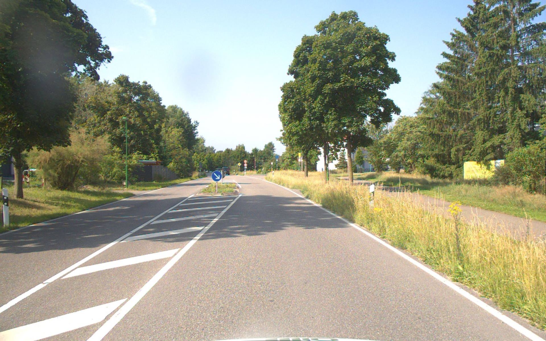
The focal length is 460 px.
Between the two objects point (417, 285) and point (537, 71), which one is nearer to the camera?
point (417, 285)

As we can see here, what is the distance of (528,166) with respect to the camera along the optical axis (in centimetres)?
2026

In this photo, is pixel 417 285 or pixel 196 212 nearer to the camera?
pixel 417 285

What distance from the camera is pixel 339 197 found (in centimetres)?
1736

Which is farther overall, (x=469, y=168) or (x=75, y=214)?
(x=469, y=168)

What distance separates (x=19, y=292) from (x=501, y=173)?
23.6 meters

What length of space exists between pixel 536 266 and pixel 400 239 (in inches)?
171

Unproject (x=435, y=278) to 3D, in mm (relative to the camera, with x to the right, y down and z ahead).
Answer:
(2304, 1540, 6695)

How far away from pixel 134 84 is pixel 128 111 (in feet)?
7.36

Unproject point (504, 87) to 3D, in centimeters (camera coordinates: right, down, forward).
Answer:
(1695, -574, 3428)

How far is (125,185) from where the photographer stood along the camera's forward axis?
112 ft

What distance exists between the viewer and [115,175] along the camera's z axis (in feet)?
113

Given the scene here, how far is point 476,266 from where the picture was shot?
21.3 feet

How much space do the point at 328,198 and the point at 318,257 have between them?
10222 millimetres

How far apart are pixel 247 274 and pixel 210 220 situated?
290 inches

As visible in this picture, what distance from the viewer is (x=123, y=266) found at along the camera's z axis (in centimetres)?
728

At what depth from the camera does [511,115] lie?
3471 centimetres

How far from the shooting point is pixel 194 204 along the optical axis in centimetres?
1984

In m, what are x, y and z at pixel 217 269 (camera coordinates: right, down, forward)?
(-0.93, 1.52, 7.16)

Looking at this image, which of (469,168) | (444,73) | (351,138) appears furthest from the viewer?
(444,73)

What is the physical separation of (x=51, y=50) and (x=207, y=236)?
844 cm

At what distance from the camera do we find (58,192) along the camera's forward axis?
23.9 metres

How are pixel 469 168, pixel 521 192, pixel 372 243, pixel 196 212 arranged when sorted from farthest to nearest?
pixel 469 168 → pixel 521 192 → pixel 196 212 → pixel 372 243
